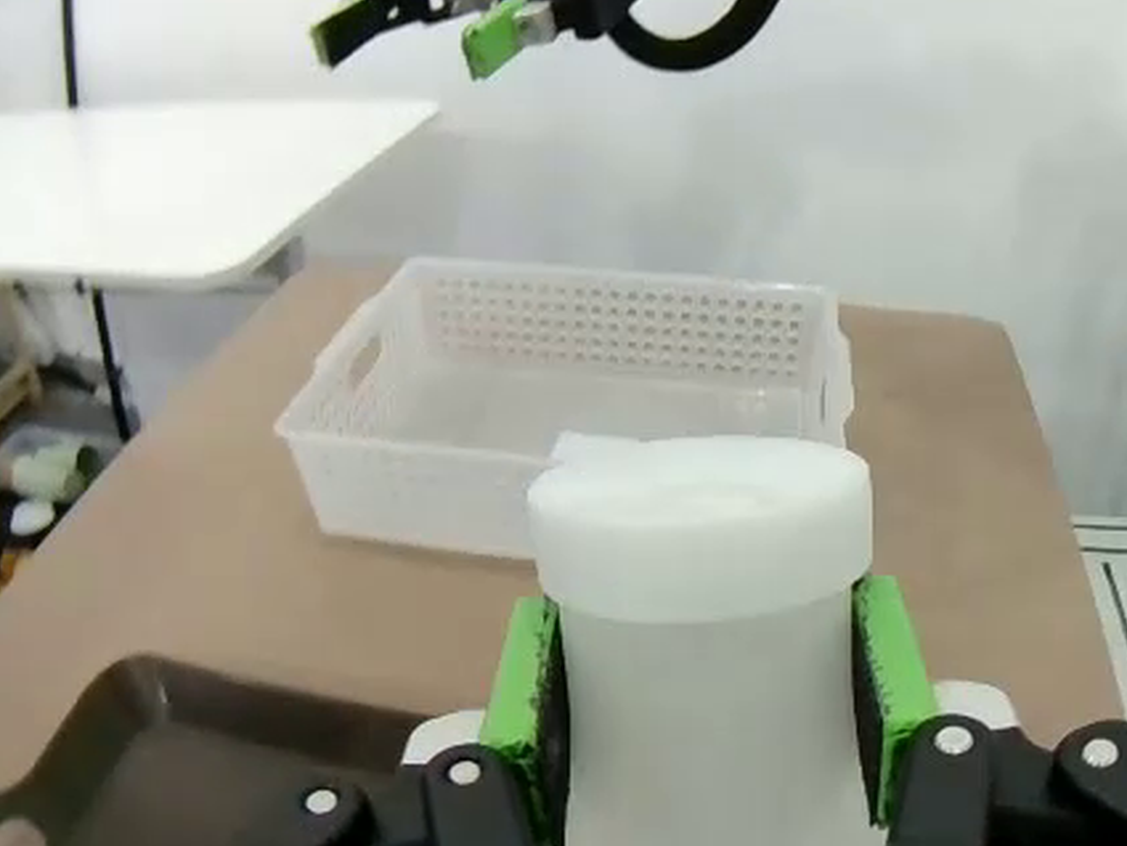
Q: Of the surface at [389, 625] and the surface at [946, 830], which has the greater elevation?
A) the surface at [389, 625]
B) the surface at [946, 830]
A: B
